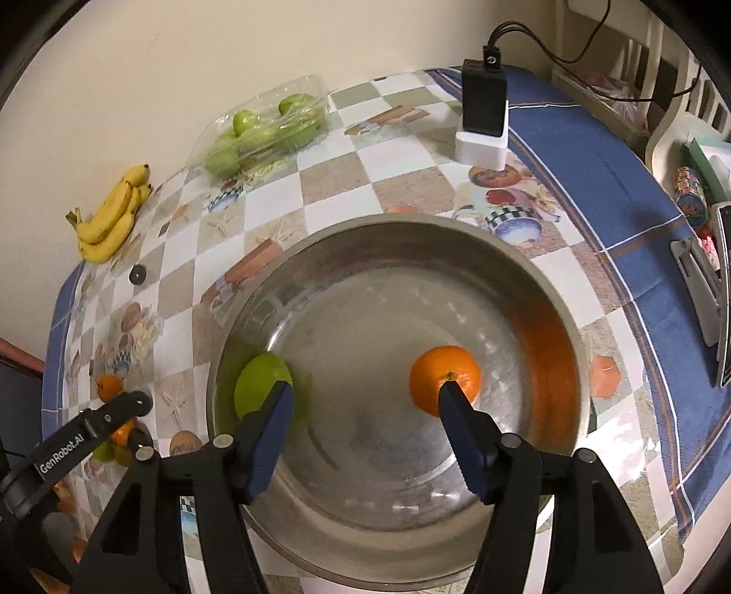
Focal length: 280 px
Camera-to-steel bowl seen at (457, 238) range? 167 mm
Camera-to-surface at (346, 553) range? 122 mm
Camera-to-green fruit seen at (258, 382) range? 161 mm
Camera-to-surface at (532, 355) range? 149 mm
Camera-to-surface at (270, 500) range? 145 mm
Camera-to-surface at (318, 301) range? 203 mm
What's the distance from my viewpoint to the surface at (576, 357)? 120 mm
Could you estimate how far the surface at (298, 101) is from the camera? 289 mm
